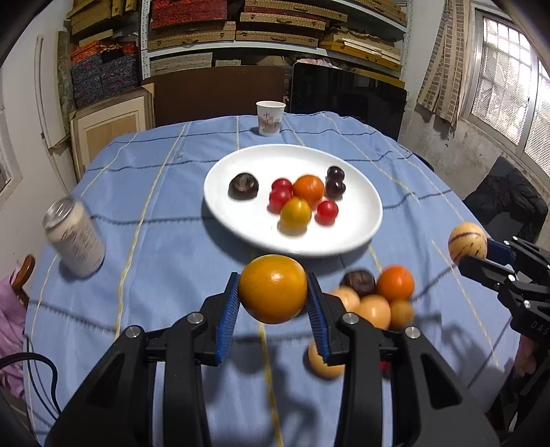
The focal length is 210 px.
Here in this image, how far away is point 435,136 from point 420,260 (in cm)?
155.9

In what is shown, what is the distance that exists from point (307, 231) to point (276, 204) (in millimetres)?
53

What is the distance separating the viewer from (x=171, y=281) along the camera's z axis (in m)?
0.206

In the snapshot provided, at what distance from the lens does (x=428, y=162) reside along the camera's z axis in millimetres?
1276

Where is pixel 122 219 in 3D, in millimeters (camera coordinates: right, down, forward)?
(-225, -10, 261)

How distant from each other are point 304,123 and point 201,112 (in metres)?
0.830

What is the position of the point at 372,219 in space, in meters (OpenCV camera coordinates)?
(0.135, -0.009, 0.261)

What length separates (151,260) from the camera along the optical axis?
0.727 feet

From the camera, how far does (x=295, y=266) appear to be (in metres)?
0.106

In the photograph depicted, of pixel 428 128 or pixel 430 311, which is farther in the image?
pixel 428 128

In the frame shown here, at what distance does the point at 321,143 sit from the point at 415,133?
1467mm

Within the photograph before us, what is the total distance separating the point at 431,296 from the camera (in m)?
0.198

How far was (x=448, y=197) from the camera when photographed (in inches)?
14.54

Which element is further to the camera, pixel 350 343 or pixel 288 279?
pixel 288 279

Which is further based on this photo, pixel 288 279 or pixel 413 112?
pixel 413 112

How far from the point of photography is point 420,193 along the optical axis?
37.2cm

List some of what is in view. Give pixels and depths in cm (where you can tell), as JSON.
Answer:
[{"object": "can", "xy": [74, 238]}, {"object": "tan speckled fruit", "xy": [466, 244]}, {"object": "white plate", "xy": [358, 233]}, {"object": "orange", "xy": [273, 287], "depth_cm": 9.4}]

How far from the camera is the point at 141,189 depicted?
314 mm
